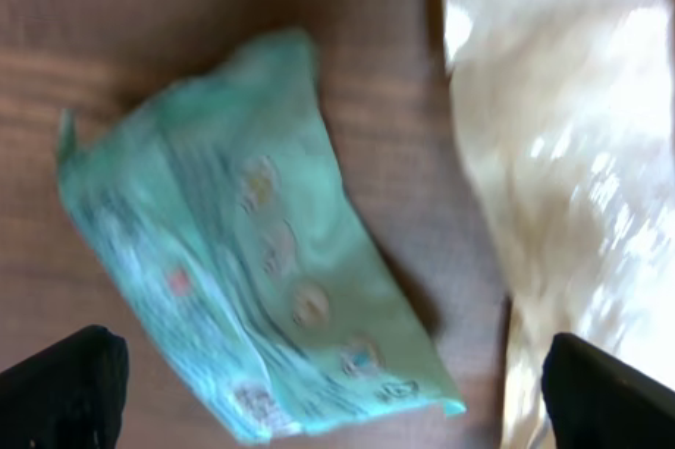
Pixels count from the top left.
(1) If the gripper must move toward the PanTree pouch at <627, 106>, should it shift left or right in this view?
1. left
2. right
Solution: 2. right
(2) If you reflected this image in a mirror held along its bottom edge, would the reflection show the green packet at <209, 207> to the right or left of the PanTree pouch?
1. right
2. left
Solution: 2. left
(3) Moving your eyes upward from the bottom of the picture, which do you hit first: the green packet at <209, 207> or the PanTree pouch?
1. the PanTree pouch
2. the green packet
Solution: 2. the green packet
(4) Suppose a robot drags the green packet at <209, 207> a little to the left. Relative to the image, is that away from the centre or toward the centre?
1. toward the centre
2. away from the centre
Solution: 2. away from the centre
